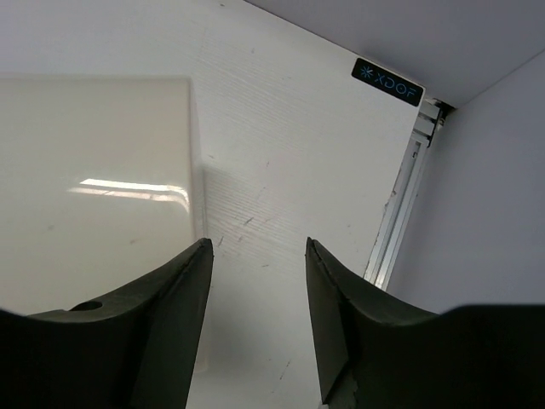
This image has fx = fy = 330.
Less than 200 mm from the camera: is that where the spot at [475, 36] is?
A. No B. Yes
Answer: A
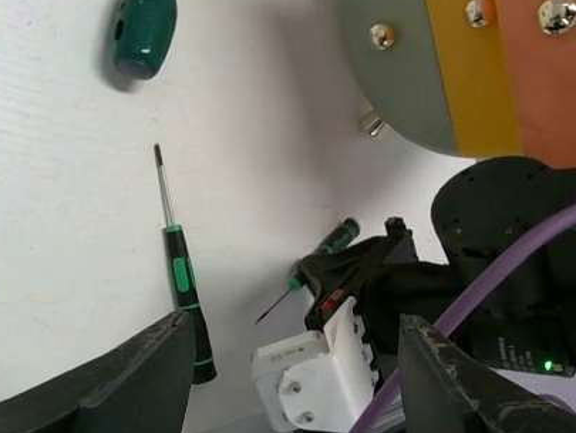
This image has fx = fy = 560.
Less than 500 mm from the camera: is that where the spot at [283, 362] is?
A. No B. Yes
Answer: B
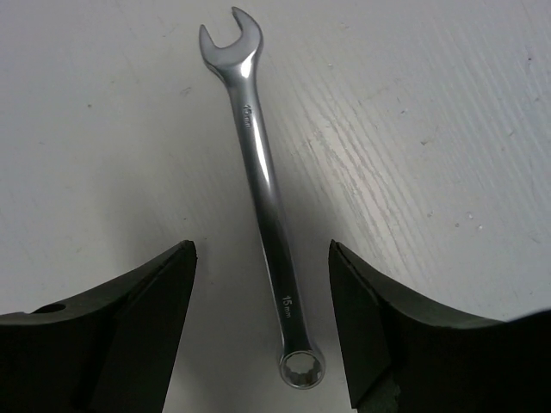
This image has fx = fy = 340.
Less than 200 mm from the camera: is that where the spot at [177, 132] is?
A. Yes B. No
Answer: A
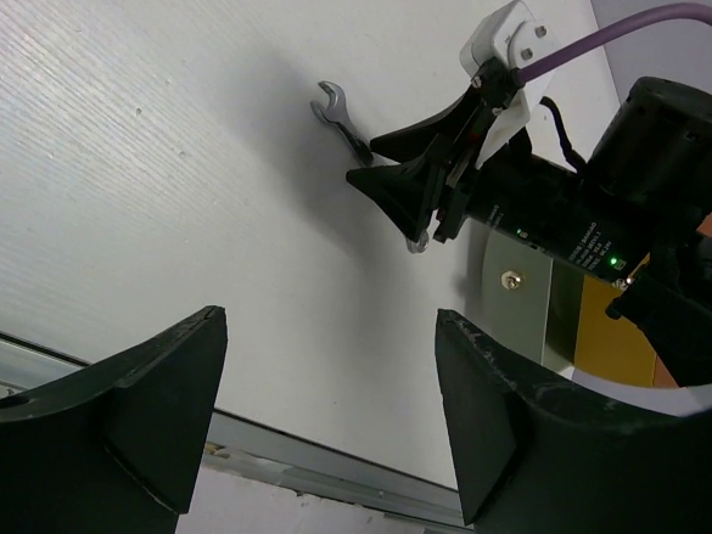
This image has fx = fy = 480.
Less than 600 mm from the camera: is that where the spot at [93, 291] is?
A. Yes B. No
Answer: A
